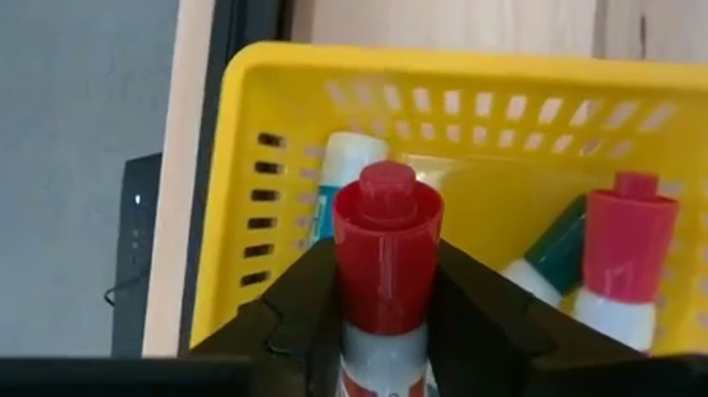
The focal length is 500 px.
- To keep the cap at x=631, y=216 in view, which half of the photo should you cover, the left or right?
= left
- If I push the yellow basket at x=515, y=130 from its right side, will it move away from the centre or toward the centre of the photo?
= toward the centre
